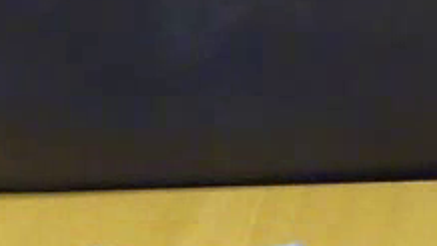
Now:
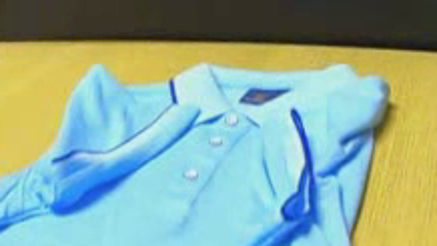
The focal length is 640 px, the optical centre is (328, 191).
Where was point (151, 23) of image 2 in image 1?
[31, 163]
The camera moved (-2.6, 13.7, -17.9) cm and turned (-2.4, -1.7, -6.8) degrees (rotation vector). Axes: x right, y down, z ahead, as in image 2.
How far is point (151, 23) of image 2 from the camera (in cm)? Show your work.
Match in image 1: (31, 163)
Lens distortion: too large to triangulate
Estimated depth ≈ 66.5 cm
